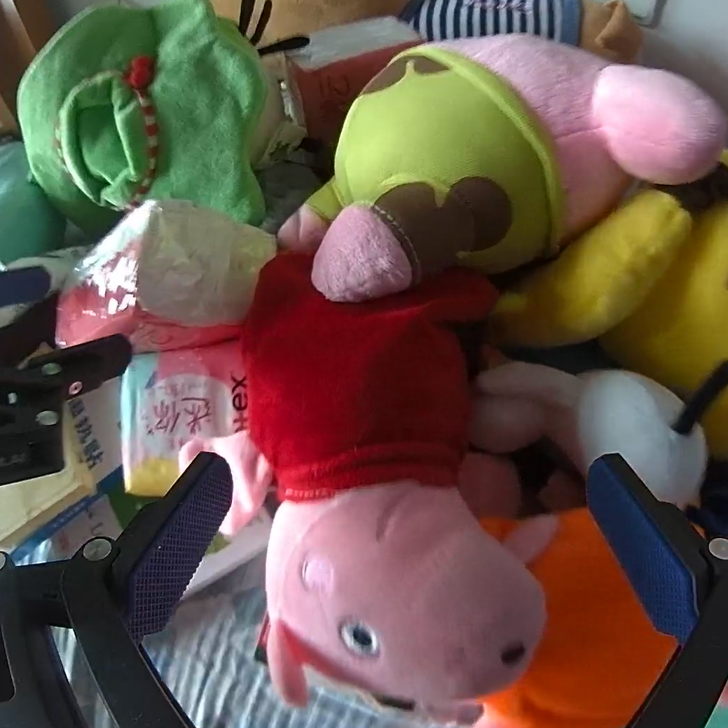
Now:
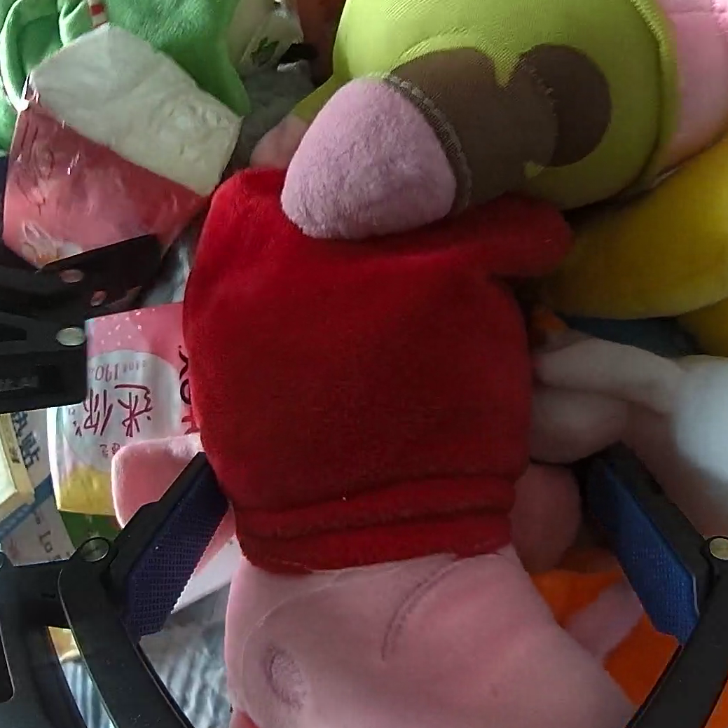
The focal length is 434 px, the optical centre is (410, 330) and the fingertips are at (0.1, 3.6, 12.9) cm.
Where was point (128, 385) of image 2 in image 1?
[192, 398]
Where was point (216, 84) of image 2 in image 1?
[242, 184]
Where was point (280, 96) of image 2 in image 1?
[293, 188]
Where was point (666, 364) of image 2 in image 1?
[566, 376]
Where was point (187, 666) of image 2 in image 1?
[216, 631]
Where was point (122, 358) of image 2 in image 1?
[187, 379]
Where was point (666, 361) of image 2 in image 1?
[567, 374]
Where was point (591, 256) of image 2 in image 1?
[519, 304]
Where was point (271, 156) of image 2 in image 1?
[293, 239]
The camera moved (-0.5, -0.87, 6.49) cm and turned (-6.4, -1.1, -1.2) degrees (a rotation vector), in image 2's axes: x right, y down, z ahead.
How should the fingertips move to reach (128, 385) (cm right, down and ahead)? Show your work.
In image 1: (192, 398)
Lens distortion: too large to triangulate
Estimated depth ≈ 11.7 cm
Right of the camera ≈ -9.1 cm
Down from the camera ≈ 1.8 cm
From the fingertips = (right, down, depth) − fingertips = (-9.1, 1.8, 11.7) − (0.1, 3.6, 12.9) = (-9.2, -1.8, -1.2) cm
Between the fingers? no
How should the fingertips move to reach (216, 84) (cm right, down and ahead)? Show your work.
In image 1: (242, 184)
Lens distortion: too large to triangulate
Estimated depth ≈ 13.8 cm
Right of the camera ≈ -7.7 cm
Down from the camera ≈ -9.7 cm
From the fingertips = (right, down, depth) − fingertips = (-7.7, -9.7, 13.8) − (0.1, 3.6, 12.9) = (-7.8, -13.3, 0.9) cm
Between the fingers? no
